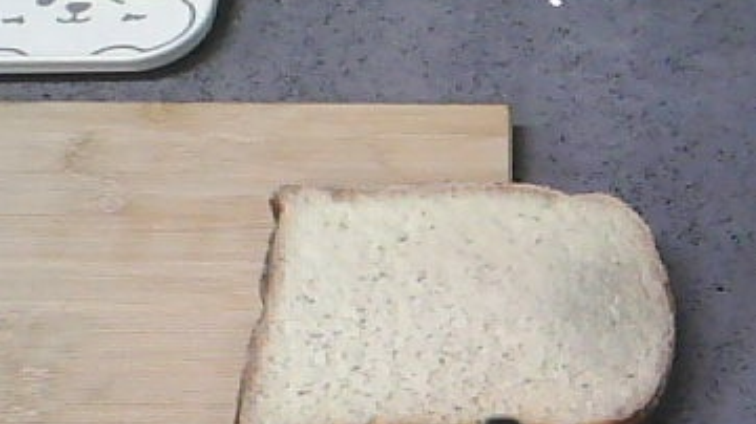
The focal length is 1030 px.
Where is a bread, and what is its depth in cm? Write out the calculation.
Pixel: (452, 322)
Endpoints: (252, 335), (674, 326)
Apparent size = √((674 - 252)² + (335 - 326)²) = 422 px
True size ≈ 13.7 cm
Distance from the camera = focal length × true size / apparent size = 1030 × 13.7 / 422 = 33.4 cm
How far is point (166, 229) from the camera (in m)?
0.389
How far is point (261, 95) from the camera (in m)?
0.460
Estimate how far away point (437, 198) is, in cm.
37.2
